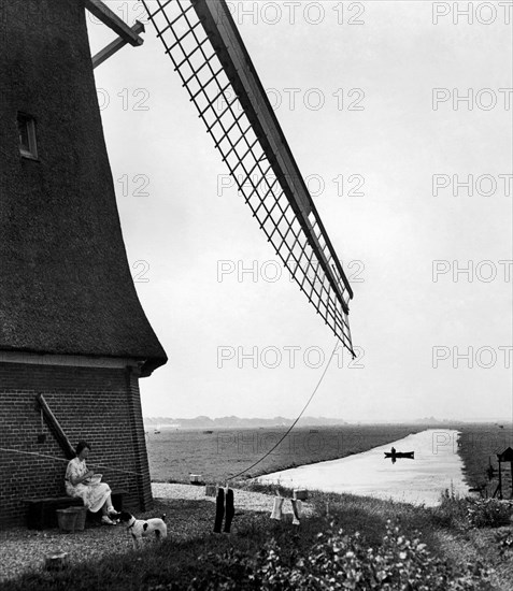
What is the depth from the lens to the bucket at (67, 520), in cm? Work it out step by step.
Edges: (67, 508), (66, 533)
True span parallel to the image plane ≈ 34.9 cm
Span in the image = √((67 − 66)² + (533 − 508)²) = 25 px
Focal length ≈ 800 px
Distance from the camera = focal length × true span / span in the image = 800 × 34.9 / 25 = 1116.8 cm
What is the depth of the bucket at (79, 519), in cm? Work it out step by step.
Edges: (77, 506), (77, 532)
True span parallel to the image plane ≈ 36.4 cm
Span in the image = 532 − 506 = 26 px
Distance from the camera = focal length × true span / span in the image = 800 × 36.4 / 26 = 1120.0 cm
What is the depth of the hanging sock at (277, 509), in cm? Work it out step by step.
Edges: (279, 496), (275, 520)
True span parallel to the image plane ≈ 37.6 cm
Span in the image = √((279 − 275)² + (520 − 496)²) = 24 px
Distance from the camera = focal length × true span / span in the image = 800 × 37.6 / 24 = 1253.3 cm
